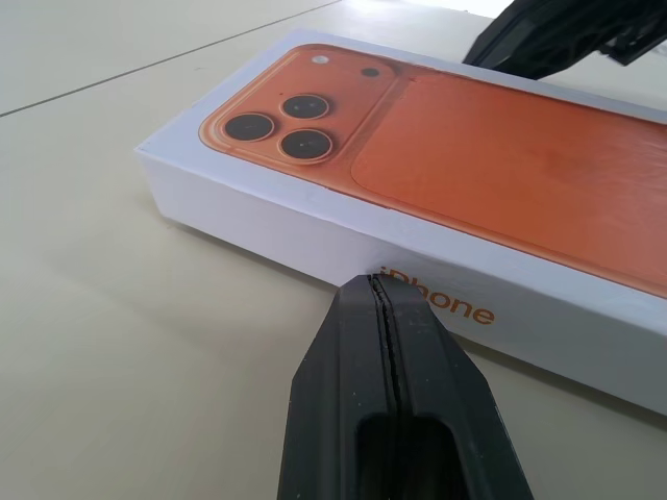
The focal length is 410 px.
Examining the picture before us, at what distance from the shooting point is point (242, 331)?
0.105 m

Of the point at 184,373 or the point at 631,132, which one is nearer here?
the point at 184,373

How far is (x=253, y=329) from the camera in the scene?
4.16 inches

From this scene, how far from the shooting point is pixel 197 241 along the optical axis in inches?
5.09

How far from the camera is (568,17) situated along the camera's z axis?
150 mm

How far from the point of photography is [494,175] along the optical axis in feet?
0.357

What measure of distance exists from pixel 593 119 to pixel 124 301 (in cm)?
15.3

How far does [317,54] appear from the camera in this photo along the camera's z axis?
15.6cm

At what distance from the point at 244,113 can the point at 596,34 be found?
0.465 feet

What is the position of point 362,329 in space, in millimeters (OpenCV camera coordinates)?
(5, 13, 69)

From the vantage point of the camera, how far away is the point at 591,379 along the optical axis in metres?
0.095

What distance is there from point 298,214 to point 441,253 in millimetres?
34

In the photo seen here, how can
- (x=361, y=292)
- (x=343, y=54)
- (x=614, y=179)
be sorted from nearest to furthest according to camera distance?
(x=361, y=292)
(x=614, y=179)
(x=343, y=54)

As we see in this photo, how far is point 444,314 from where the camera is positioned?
100mm

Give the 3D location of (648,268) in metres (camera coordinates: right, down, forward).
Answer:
(0.068, 0.004, 0.088)

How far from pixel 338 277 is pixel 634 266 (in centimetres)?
6.7

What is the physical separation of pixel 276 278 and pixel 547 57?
140 millimetres

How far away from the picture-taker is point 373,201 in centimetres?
9.9

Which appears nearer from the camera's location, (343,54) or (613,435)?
(613,435)

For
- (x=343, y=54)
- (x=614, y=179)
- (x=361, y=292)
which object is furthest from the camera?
(x=343, y=54)

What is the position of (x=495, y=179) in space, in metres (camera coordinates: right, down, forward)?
(0.042, -0.019, 0.107)

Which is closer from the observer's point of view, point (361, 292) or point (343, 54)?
point (361, 292)
